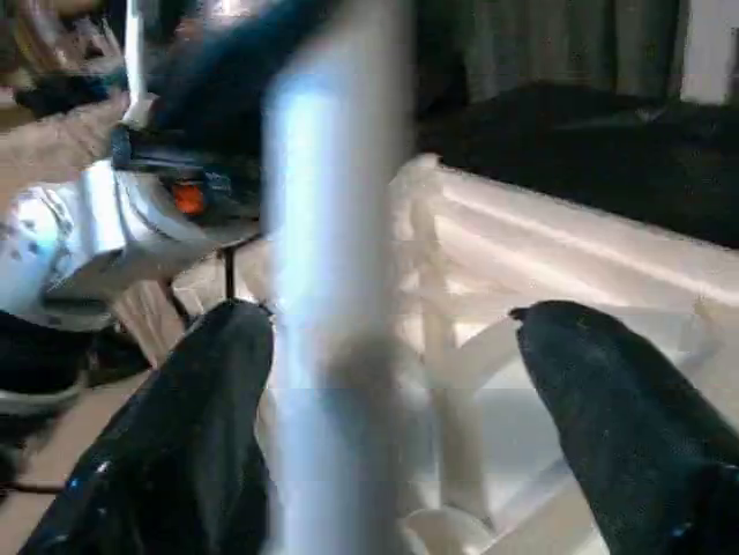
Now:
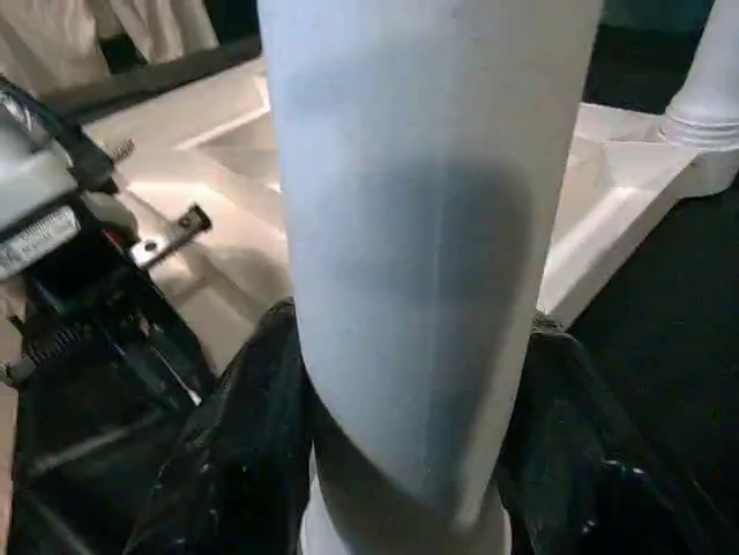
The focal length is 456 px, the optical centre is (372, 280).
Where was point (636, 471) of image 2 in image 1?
on the gripper
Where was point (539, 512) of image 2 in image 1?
on the gripper
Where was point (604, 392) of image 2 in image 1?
on the gripper
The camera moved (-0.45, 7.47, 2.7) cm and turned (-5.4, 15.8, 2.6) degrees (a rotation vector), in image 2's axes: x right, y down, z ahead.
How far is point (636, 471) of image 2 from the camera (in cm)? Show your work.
In image 1: it moves with the camera, so can't triangulate
Depth by eye ≈ 5.3 cm
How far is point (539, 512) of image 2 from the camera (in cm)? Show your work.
In image 1: it moves with the camera, so can't triangulate
Depth by eye ≈ 6.8 cm
